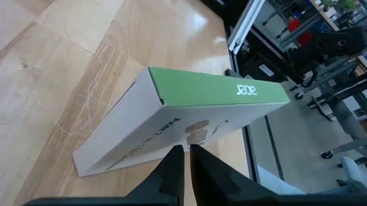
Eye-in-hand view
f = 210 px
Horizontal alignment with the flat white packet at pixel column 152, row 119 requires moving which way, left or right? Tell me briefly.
Measured against the claw, the flat white packet at pixel column 152, row 119 lies left.
